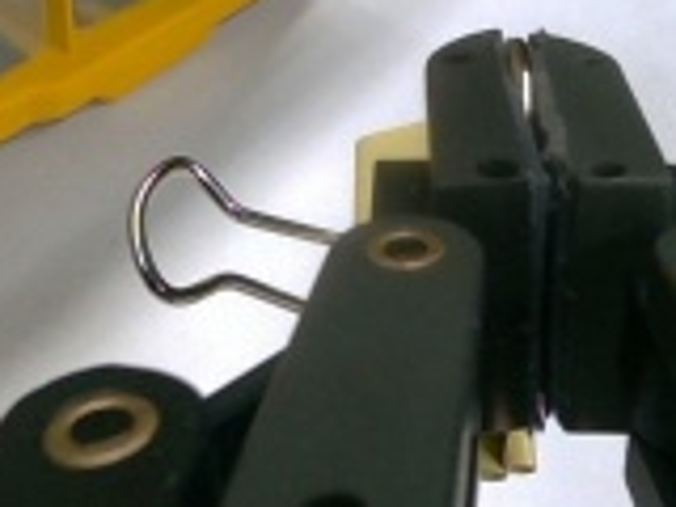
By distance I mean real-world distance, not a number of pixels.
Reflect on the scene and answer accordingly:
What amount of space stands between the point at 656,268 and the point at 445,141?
2.8 centimetres

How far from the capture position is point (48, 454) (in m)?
0.06

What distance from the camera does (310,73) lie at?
1.245ft

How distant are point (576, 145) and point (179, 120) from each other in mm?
273

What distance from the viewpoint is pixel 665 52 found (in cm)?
43.6

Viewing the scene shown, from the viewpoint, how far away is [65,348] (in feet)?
0.93

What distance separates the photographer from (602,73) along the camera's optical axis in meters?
0.11

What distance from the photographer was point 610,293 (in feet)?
0.30

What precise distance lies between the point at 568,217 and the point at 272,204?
24.6 cm

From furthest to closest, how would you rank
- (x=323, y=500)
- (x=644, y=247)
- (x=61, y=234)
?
(x=61, y=234) > (x=644, y=247) > (x=323, y=500)

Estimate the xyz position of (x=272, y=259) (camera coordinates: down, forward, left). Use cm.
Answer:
(0.2, 31.5, 2.1)

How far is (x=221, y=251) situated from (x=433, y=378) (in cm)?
25.2

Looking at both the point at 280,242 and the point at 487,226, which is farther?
the point at 280,242

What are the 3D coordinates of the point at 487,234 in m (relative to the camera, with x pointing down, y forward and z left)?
(-0.002, 0.090, -0.015)

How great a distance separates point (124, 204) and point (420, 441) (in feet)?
0.89

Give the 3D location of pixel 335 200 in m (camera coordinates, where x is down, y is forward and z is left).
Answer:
(-0.020, 0.337, 0.000)

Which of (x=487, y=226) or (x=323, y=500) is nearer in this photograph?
(x=323, y=500)

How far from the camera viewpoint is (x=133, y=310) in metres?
0.29

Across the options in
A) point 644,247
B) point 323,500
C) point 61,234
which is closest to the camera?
point 323,500

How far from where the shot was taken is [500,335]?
3.72 inches

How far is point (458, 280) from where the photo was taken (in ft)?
0.25

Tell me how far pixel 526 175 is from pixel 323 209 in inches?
9.67

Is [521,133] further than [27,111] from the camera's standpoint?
No
